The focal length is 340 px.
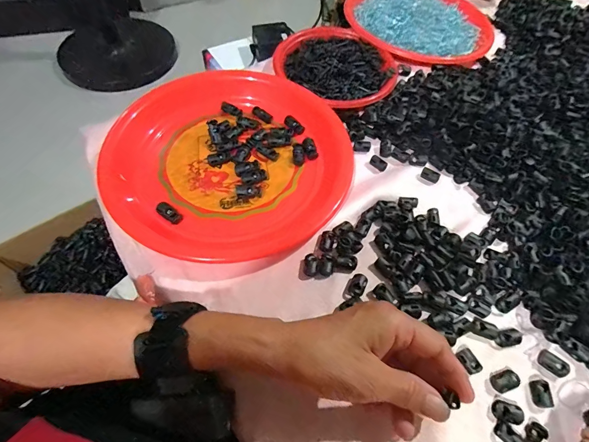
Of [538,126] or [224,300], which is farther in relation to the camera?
[538,126]

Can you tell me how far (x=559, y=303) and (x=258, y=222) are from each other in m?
0.282

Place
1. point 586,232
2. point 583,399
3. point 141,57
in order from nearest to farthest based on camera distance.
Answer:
point 583,399
point 586,232
point 141,57

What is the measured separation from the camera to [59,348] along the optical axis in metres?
0.231

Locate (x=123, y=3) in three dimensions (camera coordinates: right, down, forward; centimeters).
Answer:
(-62.5, -79.8, 124.9)

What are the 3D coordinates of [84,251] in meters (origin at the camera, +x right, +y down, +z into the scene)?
(-0.431, 0.063, 0.700)

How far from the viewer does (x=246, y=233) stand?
1.107 feet

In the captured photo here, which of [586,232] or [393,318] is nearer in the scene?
[393,318]

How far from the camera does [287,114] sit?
41.3cm

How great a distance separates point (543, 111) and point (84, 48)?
128.6 centimetres

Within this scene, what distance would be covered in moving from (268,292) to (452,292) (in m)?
0.172

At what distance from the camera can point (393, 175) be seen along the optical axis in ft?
1.273

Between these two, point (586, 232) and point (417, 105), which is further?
point (417, 105)

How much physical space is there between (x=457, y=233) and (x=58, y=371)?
14.21 inches

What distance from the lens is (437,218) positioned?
35.6 centimetres

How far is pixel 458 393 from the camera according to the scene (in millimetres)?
236

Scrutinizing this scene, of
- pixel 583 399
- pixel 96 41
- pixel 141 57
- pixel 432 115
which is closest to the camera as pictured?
pixel 583 399

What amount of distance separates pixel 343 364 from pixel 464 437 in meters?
0.130

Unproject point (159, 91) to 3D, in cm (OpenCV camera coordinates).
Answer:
(-16.0, -15.3, 40.4)

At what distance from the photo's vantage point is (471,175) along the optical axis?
37.9cm

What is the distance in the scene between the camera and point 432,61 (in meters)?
0.473

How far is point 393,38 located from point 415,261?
33.9cm

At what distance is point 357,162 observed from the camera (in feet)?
1.310
